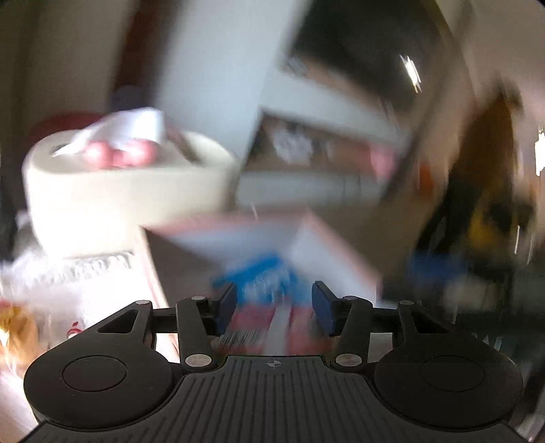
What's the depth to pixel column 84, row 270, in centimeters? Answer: ~19.2 centimeters
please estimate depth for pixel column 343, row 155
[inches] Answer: ~79.6 inches
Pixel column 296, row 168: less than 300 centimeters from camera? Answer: Yes
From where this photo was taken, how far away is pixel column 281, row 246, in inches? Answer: ~11.6 inches
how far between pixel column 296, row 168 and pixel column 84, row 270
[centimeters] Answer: ~146.2 centimeters
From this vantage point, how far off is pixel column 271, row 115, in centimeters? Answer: ~108.6 centimeters
